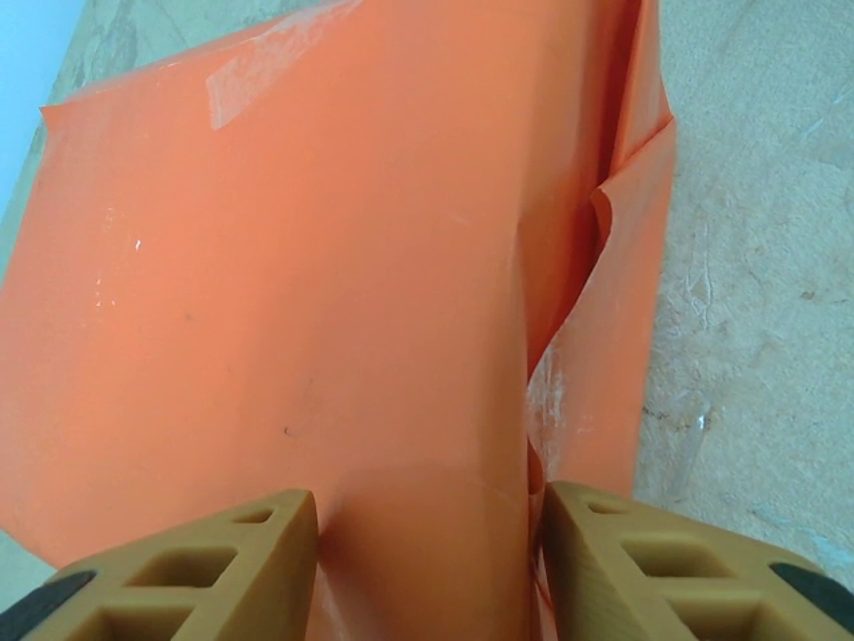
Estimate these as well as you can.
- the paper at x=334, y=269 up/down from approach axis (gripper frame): Up: 3.7 cm.
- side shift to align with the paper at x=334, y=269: Left: 1.7 cm.
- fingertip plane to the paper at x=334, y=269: 2.3 cm.
